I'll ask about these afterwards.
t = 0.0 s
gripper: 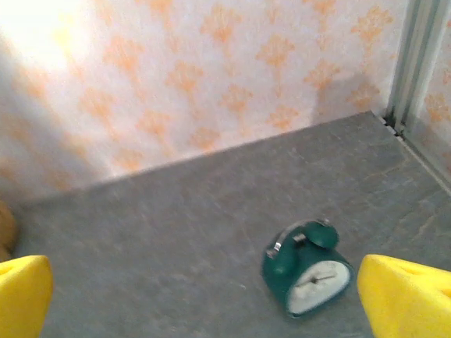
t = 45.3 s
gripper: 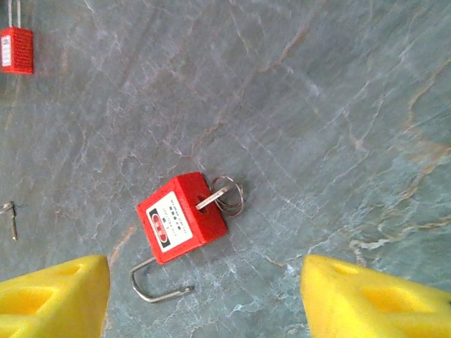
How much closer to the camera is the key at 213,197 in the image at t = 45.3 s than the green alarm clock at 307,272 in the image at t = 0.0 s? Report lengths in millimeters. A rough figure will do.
149 mm.
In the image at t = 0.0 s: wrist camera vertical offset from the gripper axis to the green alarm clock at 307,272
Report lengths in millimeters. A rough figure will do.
Down by 159 mm.
